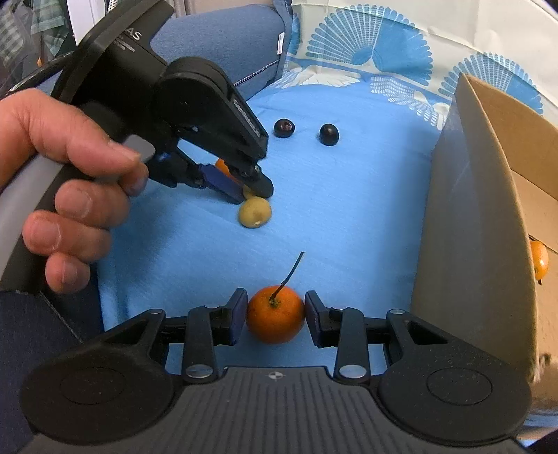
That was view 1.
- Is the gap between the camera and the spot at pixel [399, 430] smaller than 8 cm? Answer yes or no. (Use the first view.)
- yes
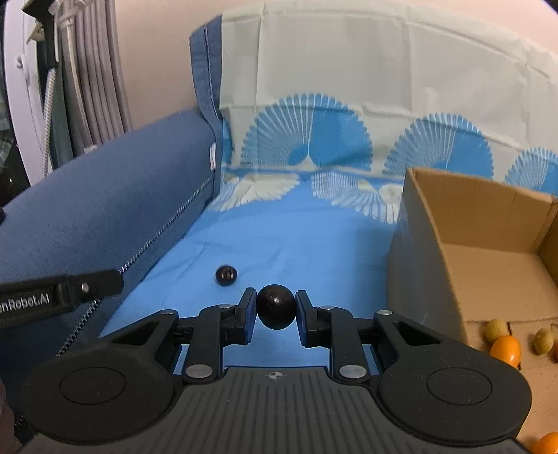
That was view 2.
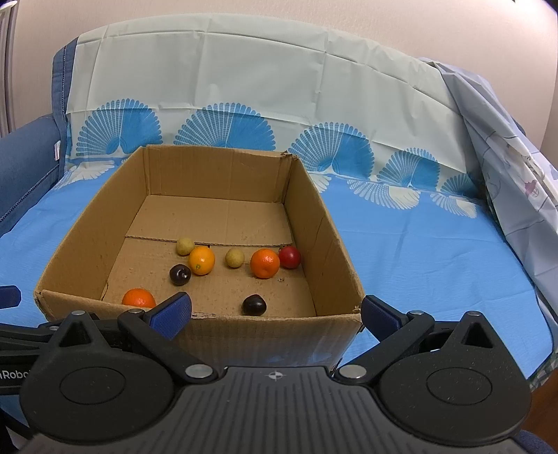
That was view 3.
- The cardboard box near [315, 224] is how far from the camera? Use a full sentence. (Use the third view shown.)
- The cardboard box near [315, 224] is at a depth of 33.0 cm.
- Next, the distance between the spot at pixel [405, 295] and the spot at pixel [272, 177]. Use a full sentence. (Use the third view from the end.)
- The real-world distance between the spot at pixel [405, 295] and the spot at pixel [272, 177] is approximately 18.0 cm.
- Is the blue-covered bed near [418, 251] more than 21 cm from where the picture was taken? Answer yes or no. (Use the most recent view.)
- yes
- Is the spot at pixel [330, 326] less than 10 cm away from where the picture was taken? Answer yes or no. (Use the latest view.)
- no
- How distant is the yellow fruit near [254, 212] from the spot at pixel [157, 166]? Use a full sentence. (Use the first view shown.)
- The real-world distance between the spot at pixel [157, 166] and the yellow fruit near [254, 212] is approximately 9.2 cm.
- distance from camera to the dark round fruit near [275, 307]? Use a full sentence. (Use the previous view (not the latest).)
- The estimated depth of the dark round fruit near [275, 307] from the camera is 12.9 cm.
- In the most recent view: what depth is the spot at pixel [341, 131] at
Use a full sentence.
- The range from the camera to the spot at pixel [341, 131] is 66.8 cm.
